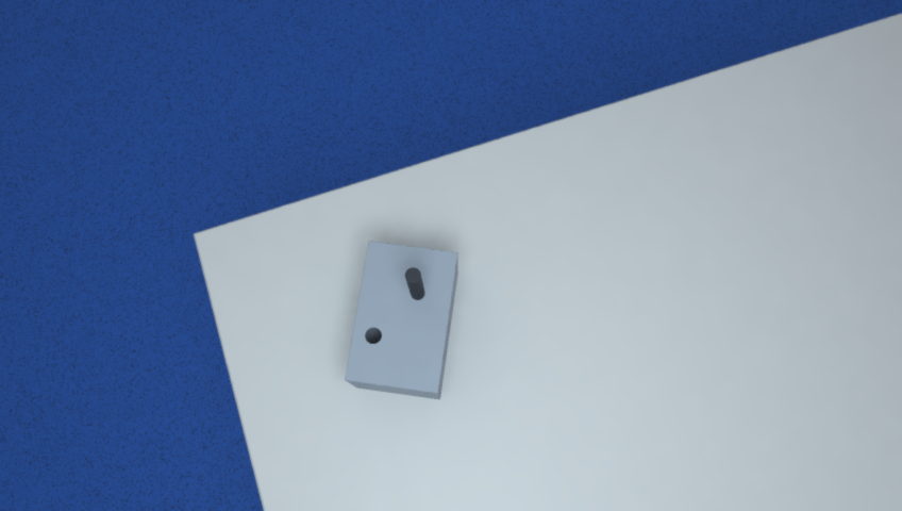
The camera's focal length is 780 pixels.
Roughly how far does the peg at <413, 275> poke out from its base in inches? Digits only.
3
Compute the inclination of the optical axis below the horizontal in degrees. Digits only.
76
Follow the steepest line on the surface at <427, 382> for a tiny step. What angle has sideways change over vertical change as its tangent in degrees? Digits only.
90
